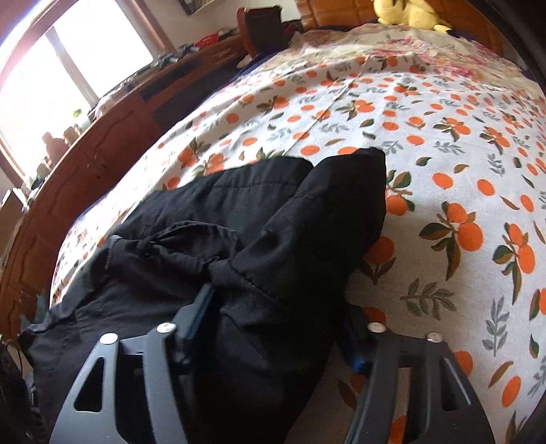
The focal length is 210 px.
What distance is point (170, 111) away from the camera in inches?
35.42

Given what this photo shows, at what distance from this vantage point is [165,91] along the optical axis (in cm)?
83.4

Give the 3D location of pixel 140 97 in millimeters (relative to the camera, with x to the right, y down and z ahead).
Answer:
(-665, -684, 734)

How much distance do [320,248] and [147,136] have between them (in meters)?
1.11

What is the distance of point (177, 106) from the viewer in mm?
927

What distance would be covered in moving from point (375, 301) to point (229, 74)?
1.54 metres

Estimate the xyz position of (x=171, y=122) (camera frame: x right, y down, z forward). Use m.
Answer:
(-0.549, -0.604, 0.924)

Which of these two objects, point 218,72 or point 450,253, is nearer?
point 450,253

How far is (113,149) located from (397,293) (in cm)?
109.9

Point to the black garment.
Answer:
[222, 256]

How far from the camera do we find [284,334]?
8.2 cm

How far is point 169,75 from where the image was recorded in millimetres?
812

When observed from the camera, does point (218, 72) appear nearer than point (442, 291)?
No

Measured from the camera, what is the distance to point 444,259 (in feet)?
0.37

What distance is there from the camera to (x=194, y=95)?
3.208ft

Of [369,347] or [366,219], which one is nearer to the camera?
[369,347]

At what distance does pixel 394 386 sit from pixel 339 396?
0.07 m

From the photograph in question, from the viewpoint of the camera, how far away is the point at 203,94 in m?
1.02
